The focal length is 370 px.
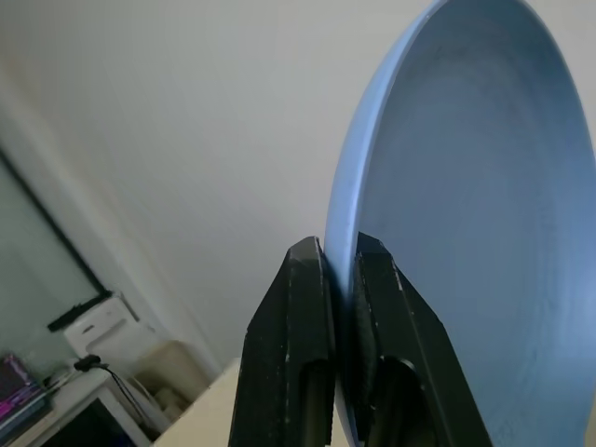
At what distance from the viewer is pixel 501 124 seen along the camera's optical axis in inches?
6.34

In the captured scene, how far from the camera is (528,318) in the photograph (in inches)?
7.15

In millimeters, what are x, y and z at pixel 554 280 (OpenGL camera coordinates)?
(138, -30, -193)

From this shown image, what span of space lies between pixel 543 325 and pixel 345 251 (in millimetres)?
164

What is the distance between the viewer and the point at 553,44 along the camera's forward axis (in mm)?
154

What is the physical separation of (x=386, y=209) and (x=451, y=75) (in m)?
0.057

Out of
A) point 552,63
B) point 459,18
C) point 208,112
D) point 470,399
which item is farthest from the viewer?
point 208,112

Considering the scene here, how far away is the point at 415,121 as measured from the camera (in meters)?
0.123

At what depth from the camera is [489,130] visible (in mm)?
156

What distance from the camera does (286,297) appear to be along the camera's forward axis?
67 millimetres

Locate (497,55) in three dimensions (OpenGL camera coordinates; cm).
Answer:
(8.0, 6.6, -14.4)

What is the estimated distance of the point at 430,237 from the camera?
0.129 meters

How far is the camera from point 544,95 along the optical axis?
167 millimetres

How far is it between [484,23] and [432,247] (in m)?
0.079

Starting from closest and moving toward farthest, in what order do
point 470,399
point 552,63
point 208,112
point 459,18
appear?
point 470,399 → point 459,18 → point 552,63 → point 208,112

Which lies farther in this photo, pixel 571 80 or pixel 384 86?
pixel 571 80

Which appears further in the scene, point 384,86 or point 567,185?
point 567,185

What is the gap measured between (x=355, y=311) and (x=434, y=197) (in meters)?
0.076

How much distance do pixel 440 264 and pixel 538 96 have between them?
98 millimetres

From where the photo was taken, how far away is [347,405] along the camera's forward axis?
0.069m

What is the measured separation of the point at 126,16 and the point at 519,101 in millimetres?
917

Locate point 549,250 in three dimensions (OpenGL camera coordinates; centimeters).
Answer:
(13.7, -1.4, -19.5)

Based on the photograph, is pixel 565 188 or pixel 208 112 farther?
pixel 208 112
